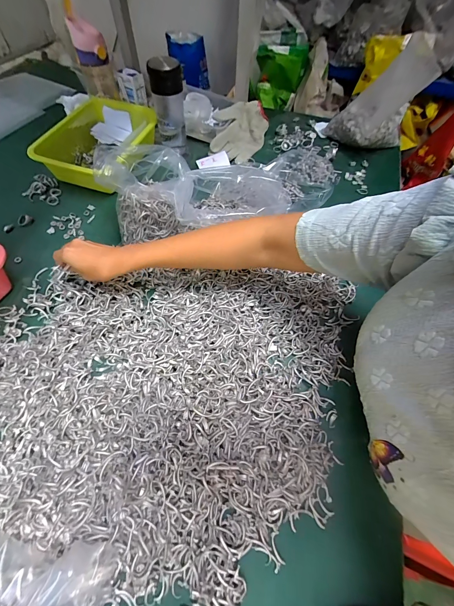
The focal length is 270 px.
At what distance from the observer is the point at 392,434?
255 mm

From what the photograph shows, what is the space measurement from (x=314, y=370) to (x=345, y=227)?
0.21m

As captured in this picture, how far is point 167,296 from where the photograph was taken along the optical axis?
0.47 m

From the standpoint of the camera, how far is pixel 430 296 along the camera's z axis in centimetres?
24.2

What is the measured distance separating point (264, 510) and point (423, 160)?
1778 millimetres

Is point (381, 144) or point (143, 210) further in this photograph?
point (381, 144)

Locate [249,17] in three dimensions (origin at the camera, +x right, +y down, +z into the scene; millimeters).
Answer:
(52, -676, 653)

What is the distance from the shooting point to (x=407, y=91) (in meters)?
0.56

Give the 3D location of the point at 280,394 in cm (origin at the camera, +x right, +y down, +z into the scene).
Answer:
(7.6, 12.9, 38.4)

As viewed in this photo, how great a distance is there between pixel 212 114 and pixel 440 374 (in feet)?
2.55

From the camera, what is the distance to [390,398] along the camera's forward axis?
261 mm

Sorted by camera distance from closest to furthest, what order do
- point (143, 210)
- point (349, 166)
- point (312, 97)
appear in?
1. point (143, 210)
2. point (349, 166)
3. point (312, 97)

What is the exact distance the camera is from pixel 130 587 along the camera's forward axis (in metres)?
0.28

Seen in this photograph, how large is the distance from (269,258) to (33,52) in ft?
7.71

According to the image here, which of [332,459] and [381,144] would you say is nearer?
[332,459]

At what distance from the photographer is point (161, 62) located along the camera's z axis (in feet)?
1.76

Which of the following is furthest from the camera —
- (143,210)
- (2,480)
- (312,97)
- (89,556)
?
(312,97)

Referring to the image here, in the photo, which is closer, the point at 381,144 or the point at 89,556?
the point at 89,556

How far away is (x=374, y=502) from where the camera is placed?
32.6 cm

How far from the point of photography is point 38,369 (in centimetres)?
38.5

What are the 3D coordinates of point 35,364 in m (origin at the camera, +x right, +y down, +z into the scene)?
(-0.271, 0.088, 0.387)

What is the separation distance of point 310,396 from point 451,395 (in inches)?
7.58

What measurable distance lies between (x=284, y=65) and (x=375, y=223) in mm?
1607
